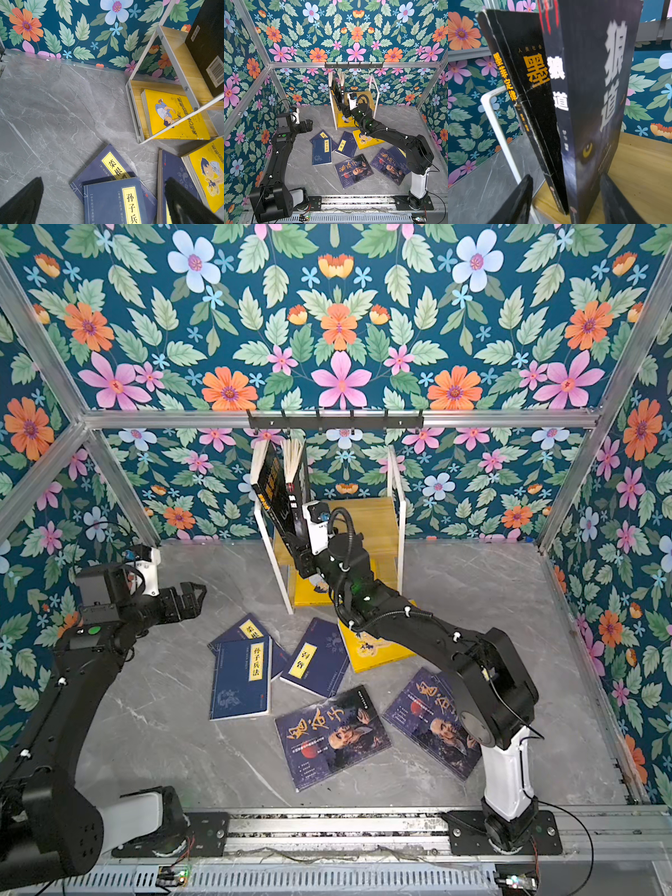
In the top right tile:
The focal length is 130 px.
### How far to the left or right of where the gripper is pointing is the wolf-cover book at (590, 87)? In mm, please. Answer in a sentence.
For the fingers to line up with the wolf-cover book at (590, 87), the hand should shift 20 mm to the right.

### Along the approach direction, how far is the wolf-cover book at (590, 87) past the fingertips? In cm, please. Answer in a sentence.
The approach-axis offset between the TCP and the wolf-cover book at (590, 87) is 2.6 cm.

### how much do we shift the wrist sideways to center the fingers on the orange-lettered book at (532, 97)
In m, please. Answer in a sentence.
The left/right gap between the gripper fingers and the orange-lettered book at (532, 97) measures 0.028 m to the left.

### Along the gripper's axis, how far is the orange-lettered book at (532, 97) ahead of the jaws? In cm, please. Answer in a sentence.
Along where the gripper points, the separation between its tips and the orange-lettered book at (532, 97) is 4.7 cm.

